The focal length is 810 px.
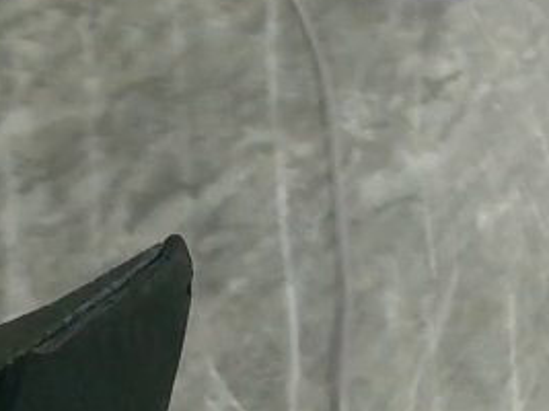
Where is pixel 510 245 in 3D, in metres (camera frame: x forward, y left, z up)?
(0.404, -0.122, -0.021)

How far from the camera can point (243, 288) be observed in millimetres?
337

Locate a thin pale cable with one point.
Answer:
(342,290)

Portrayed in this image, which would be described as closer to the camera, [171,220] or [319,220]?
[171,220]

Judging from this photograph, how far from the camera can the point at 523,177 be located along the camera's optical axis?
1.330ft

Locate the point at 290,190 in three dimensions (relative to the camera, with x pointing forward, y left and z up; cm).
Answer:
(34.5, -0.8, 0.7)

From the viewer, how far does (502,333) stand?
1.321ft

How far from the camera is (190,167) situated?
32.4cm

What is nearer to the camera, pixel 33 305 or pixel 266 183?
pixel 33 305

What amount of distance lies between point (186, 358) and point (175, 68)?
0.371ft

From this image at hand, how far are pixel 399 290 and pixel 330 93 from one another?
9.7 cm

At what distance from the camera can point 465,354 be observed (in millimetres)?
393

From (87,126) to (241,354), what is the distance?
109 mm

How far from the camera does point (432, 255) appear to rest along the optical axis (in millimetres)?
380

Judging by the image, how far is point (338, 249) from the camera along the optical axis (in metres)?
0.357

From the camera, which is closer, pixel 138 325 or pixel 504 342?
pixel 138 325

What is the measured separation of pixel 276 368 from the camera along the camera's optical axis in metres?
0.346

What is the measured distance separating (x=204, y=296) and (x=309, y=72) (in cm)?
10.3
